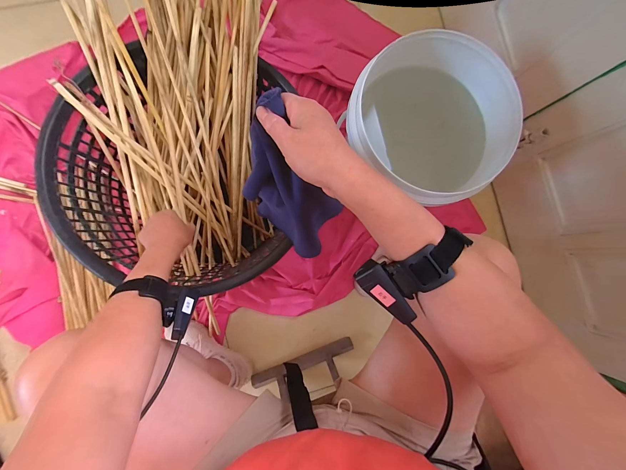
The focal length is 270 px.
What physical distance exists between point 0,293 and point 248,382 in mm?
638

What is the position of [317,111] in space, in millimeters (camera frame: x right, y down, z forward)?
(4, -113, 248)

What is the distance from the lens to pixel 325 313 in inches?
28.62

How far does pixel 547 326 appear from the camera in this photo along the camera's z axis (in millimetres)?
227

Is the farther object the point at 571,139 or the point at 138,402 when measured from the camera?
the point at 571,139

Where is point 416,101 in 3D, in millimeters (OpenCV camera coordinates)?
(236, -305, 618)

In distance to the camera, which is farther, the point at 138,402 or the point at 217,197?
the point at 217,197

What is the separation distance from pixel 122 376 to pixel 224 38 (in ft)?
1.777

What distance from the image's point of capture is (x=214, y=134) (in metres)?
0.546

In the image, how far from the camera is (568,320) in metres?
0.624

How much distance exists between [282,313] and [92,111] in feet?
1.801

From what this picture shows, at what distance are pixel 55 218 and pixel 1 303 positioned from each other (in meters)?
0.380

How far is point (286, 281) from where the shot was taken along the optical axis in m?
0.714

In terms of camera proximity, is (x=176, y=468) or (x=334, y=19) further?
(x=334, y=19)

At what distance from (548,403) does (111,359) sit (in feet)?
1.219

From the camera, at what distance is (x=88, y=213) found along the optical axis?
0.543 metres

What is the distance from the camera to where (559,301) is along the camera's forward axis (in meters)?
0.632

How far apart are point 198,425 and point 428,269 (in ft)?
1.152

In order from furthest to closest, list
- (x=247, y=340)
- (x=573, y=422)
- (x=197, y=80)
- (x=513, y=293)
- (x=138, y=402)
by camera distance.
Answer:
(x=247, y=340), (x=197, y=80), (x=138, y=402), (x=513, y=293), (x=573, y=422)

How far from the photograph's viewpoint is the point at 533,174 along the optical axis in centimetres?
65.0

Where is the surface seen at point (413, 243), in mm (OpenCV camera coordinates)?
(90, 7, 242)

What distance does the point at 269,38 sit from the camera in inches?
29.14

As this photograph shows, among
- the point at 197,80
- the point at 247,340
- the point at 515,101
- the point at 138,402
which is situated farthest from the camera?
the point at 247,340
